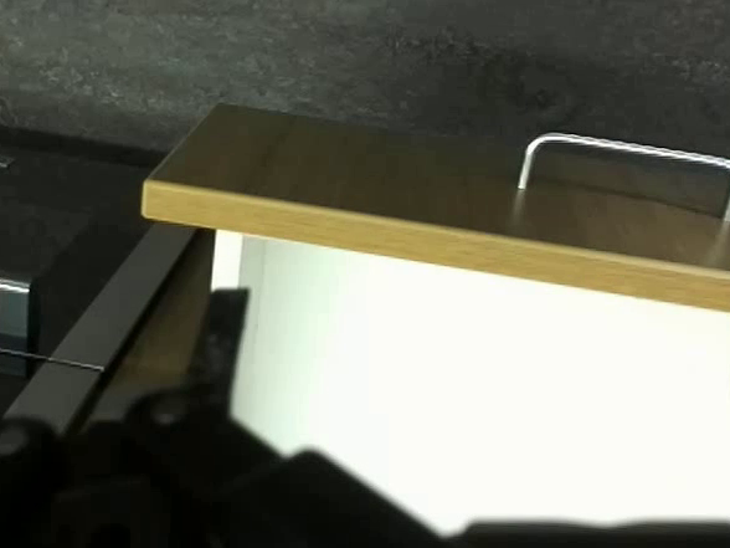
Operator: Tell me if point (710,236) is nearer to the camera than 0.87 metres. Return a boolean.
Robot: True
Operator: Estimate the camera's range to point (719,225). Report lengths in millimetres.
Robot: Roughly 457 millimetres.
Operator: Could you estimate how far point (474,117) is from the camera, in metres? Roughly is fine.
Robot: Roughly 1.22 metres.
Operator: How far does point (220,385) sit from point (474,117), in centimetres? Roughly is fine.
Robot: Roughly 113 centimetres.
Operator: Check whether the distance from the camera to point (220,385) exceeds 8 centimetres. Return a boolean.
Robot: True
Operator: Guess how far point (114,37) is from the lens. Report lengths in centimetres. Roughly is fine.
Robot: Roughly 126 centimetres.
